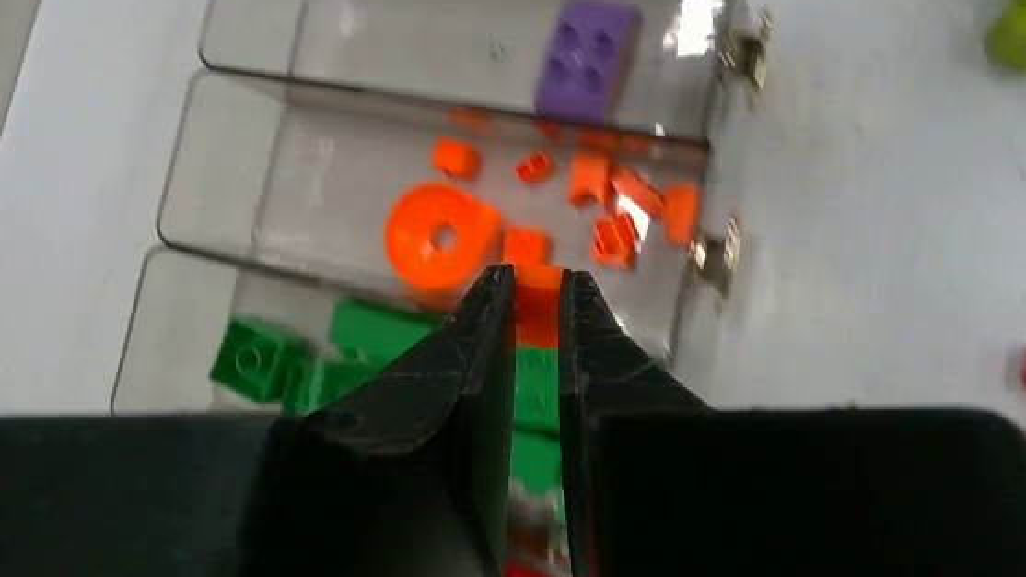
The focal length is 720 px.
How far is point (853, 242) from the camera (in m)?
0.296
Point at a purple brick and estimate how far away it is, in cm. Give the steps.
Pixel: (586, 61)
Edge pixels: (569, 119), (603, 0)
Size in the image = √((603 − 569)² + (119 − 0)²) = 124 px
Real size ≈ 5.5 cm
Distance from the camera = focal length × real size ÷ size in the image = 720 × 5.5 ÷ 124 = 31.9 cm
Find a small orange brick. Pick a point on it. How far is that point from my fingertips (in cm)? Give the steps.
Where the fingertips would meet: at (536, 284), depth ≈ 14.9 cm
Small orange brick: at (455, 157), depth ≈ 32.2 cm
Forward = object depth − fingertip depth = 32.2 − 14.9 = 17.3 cm
Right of the fingertips ≈ -4.3 cm
Down from the fingertips ≈ -3.8 cm
Total distance = √(forward² + right² + down²) = √(17.3² + (-4.3)² + (-3.8)²) = 18.2 cm
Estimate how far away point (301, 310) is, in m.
0.349
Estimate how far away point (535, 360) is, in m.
0.273
